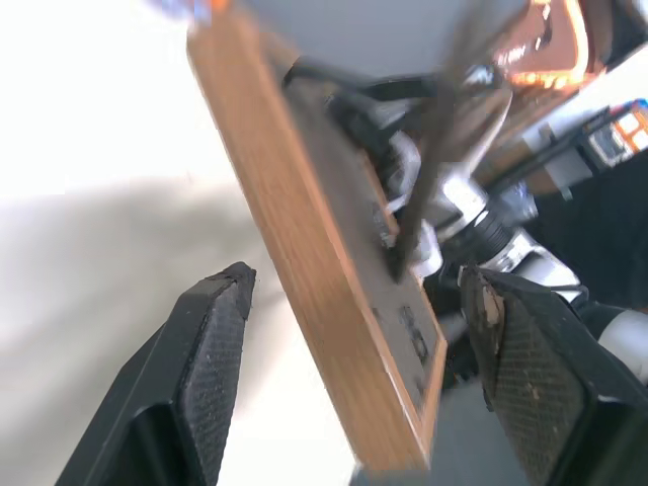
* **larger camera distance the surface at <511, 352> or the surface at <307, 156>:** The surface at <307, 156>.
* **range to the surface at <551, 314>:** 7.2 centimetres.
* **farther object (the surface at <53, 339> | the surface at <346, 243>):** The surface at <53, 339>.
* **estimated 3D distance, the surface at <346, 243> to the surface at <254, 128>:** 4.4 centimetres.
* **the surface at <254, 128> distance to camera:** 11.8 centimetres.
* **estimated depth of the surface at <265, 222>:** 11.6 centimetres.
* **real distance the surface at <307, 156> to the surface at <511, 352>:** 7.6 centimetres.
